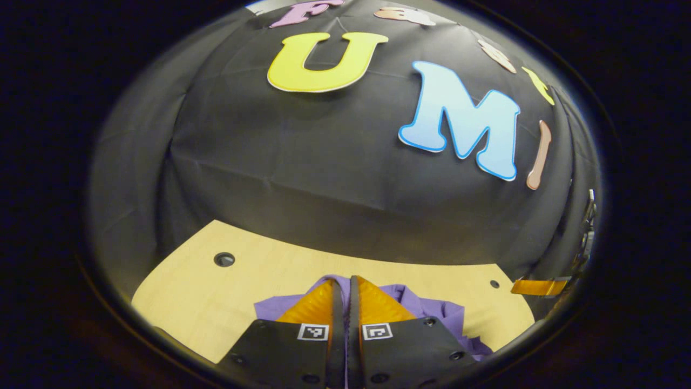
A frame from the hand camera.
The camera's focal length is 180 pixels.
### Guess how far the point at (210, 243) is from the lens.
0.368 metres

### Measure the straight-line distance from the point at (299, 205) to the tabletop at (224, 259).
0.268 metres

### Please report the distance between the lens and the point at (456, 290).
0.373 metres

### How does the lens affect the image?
Fisheye distortion with dark, rounded edges.

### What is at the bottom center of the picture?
It is a black gripper with orange fingers holding purple fabric.

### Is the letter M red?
No, the M is light blue.

